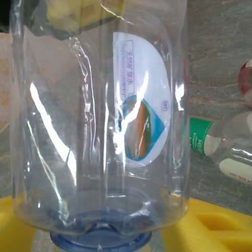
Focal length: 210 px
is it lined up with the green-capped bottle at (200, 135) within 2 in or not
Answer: no
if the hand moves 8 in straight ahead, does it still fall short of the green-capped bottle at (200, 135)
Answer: no
